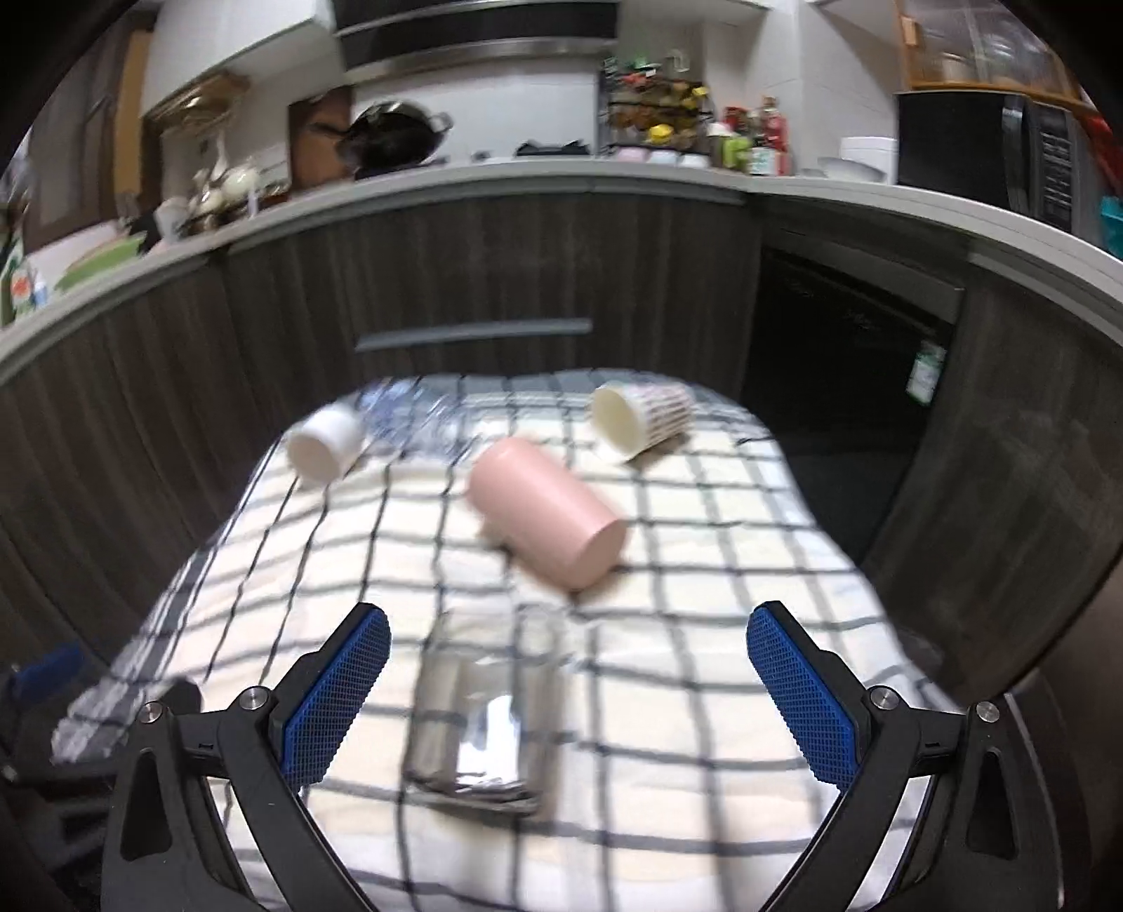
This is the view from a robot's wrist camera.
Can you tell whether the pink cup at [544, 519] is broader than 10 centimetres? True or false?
False.
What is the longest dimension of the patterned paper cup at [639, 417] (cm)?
10.3
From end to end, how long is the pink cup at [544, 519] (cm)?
12.2
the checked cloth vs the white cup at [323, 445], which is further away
white cup
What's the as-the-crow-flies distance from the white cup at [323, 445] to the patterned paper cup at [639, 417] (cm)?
28.8
